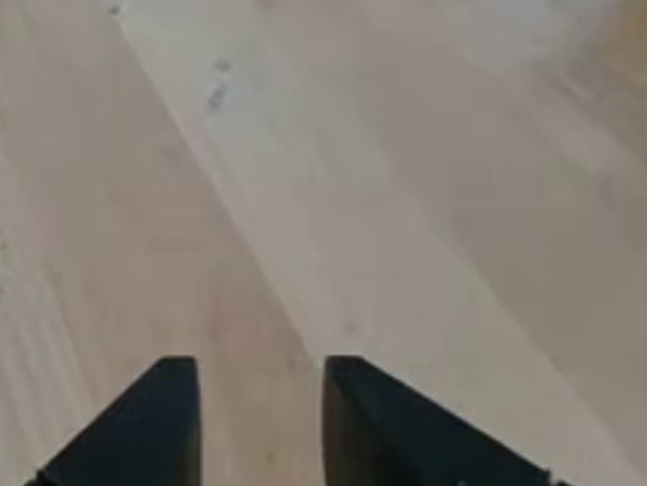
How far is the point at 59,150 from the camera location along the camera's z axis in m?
0.261

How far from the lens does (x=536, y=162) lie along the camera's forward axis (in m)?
0.273

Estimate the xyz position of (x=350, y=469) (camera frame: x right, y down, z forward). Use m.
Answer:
(0.002, 0.021, 0.094)

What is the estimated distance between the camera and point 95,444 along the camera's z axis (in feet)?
0.260

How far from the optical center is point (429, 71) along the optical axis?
0.304 m

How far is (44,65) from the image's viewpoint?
29.4 centimetres

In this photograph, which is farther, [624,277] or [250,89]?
[250,89]

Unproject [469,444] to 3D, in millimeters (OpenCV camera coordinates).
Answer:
(12, 17, 85)

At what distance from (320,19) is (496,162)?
8.7 centimetres

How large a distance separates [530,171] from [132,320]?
0.115 metres

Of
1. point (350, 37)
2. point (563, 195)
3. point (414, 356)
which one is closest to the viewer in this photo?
point (414, 356)

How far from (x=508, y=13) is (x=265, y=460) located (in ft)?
0.650

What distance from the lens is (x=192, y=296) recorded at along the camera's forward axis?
0.736 feet

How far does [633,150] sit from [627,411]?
94mm

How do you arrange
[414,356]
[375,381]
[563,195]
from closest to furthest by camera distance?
1. [375,381]
2. [414,356]
3. [563,195]

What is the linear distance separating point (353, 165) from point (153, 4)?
107 millimetres

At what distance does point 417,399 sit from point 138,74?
21.8 cm

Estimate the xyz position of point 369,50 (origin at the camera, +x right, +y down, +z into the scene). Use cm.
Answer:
(1.3, -6.0, 31.1)

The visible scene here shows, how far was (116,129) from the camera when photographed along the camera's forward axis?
0.270 meters

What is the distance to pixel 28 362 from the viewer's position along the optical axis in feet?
0.672

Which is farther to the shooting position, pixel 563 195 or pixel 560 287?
pixel 563 195

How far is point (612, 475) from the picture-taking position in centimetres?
19.8

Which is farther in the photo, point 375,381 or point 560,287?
point 560,287
